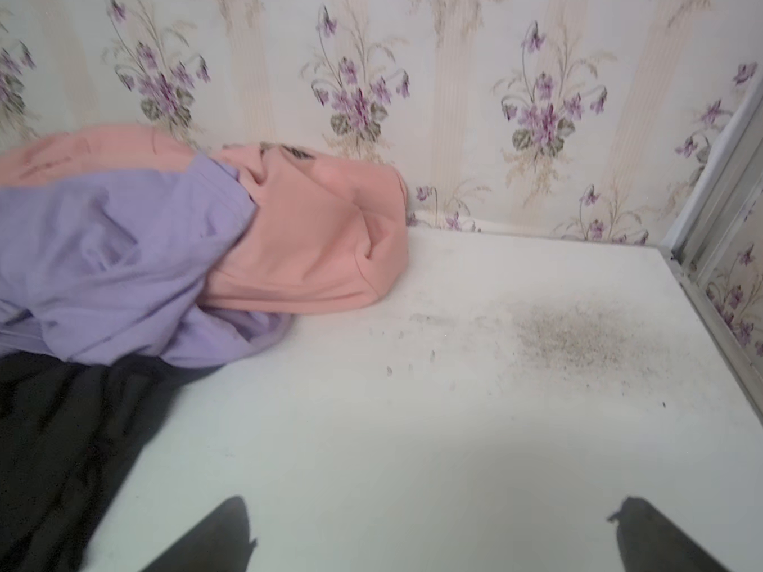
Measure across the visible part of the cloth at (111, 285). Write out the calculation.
Real span ≈ 14.8 cm
Opposite edges: (107, 172), (114, 360)
Span in pixels = √((114 - 107)² + (360 - 172)²) = 188 px
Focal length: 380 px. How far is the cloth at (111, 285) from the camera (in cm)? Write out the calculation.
Depth = focal length · real span / span in pixels = 380 · 14.8 / 188 = 29.9 cm
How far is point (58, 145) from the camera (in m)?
0.373
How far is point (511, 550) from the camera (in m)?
0.227
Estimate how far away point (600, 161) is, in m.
0.454
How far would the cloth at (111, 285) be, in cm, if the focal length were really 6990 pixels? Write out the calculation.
Depth = focal length · real span / span in pixels = 6990 · 14.8 / 188 = 550.3 cm
